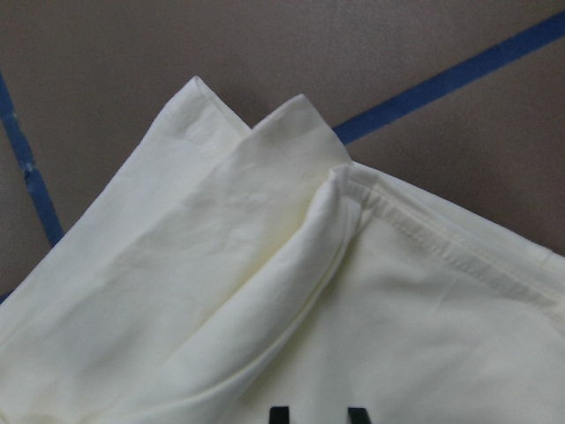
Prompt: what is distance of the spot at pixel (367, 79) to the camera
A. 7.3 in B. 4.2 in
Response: A. 7.3 in

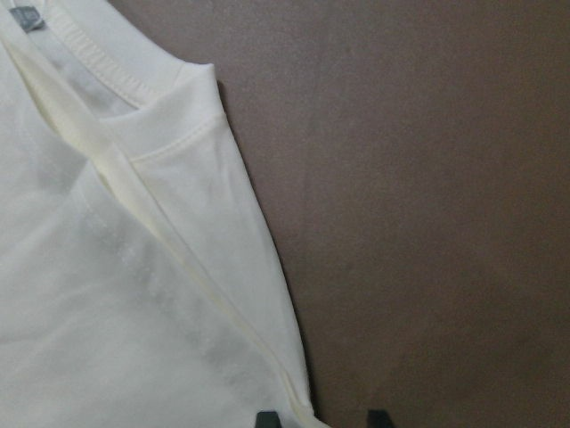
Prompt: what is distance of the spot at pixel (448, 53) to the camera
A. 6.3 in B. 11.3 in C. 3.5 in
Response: A. 6.3 in

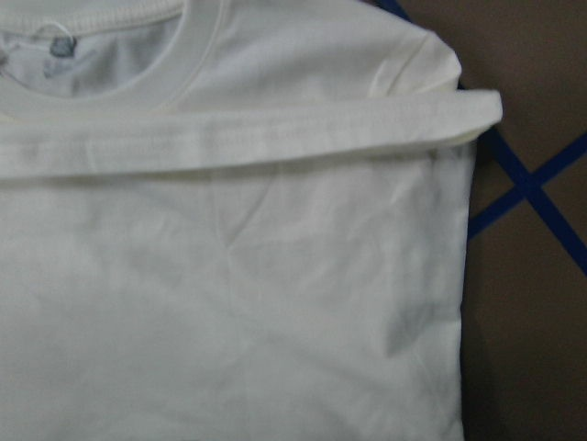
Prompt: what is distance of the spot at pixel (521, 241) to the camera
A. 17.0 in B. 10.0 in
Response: B. 10.0 in

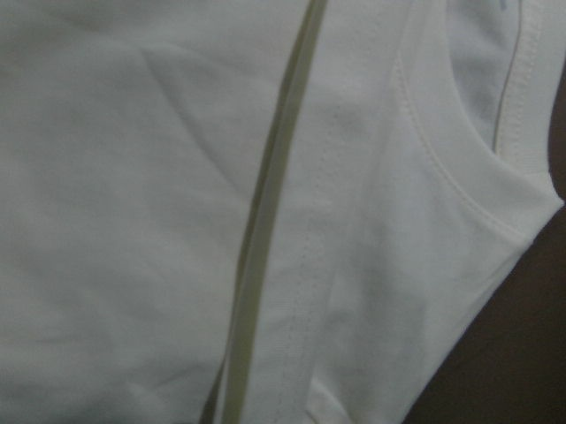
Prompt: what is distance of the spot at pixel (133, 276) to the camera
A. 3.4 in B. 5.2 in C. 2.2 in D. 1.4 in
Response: B. 5.2 in

